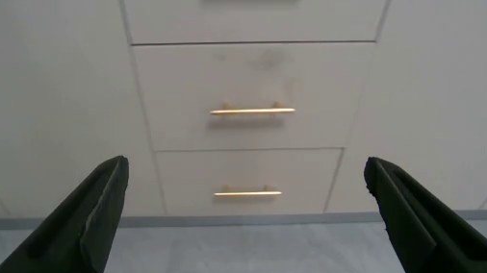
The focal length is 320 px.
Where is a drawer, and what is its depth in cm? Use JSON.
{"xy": [294, 172], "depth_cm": 74.1}
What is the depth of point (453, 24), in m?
0.514
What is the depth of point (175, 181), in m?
0.749
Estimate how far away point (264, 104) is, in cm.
61.0
